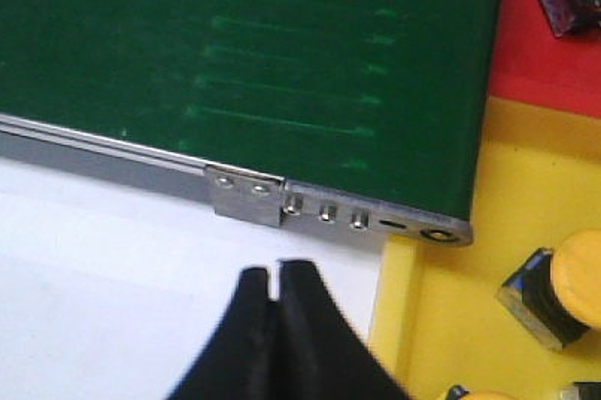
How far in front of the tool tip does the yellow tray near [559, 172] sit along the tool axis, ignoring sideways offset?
9.6 inches
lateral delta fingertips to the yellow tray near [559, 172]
Right by 5.6 inches
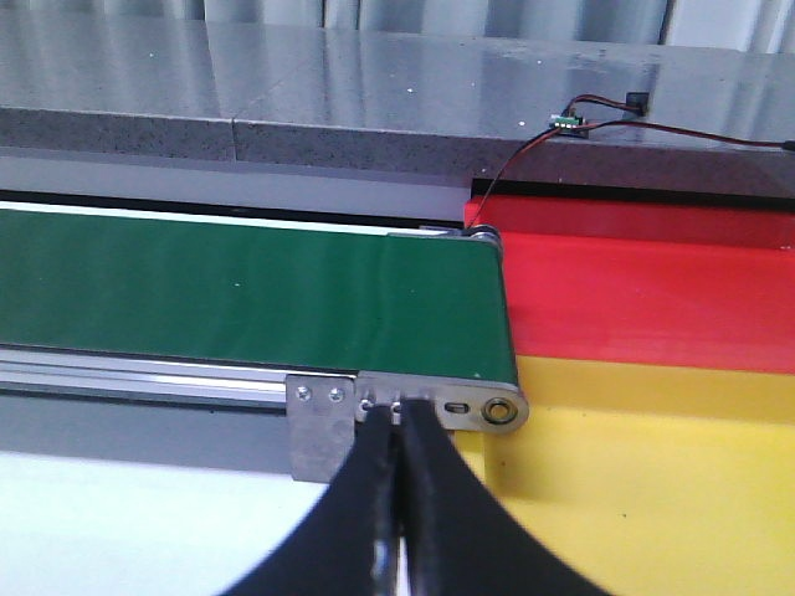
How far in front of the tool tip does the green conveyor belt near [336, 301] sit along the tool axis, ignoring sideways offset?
8.7 inches
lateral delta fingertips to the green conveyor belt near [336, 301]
Left by 1.5 inches
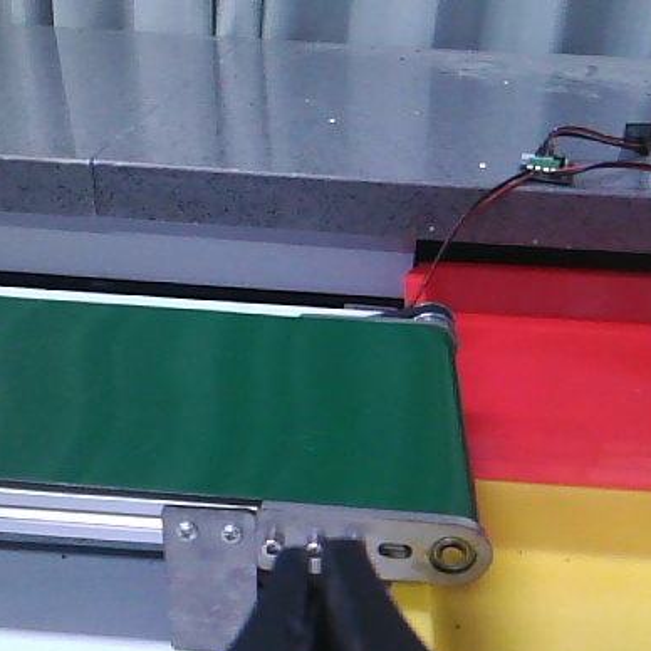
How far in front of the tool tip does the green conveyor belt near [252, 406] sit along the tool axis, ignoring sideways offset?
8.7 inches
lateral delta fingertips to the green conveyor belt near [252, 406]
Left by 1.2 inches
